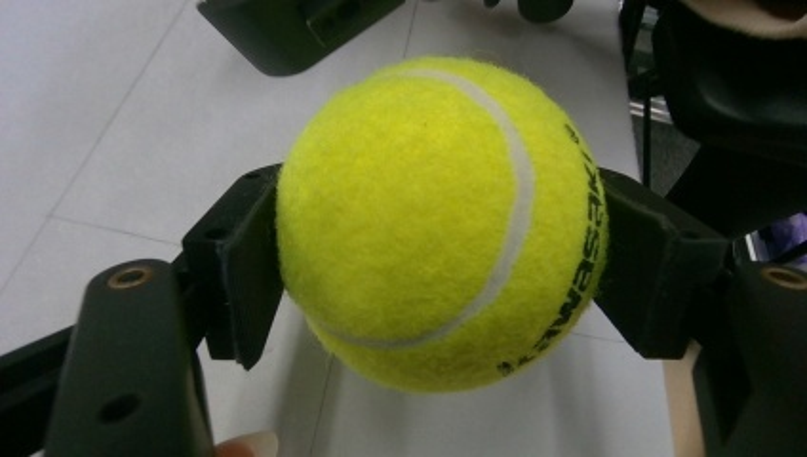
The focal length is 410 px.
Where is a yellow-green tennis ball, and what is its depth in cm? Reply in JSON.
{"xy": [444, 233], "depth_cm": 6.8}
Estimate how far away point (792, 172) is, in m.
0.217
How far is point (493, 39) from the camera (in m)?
0.199
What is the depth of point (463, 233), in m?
0.068
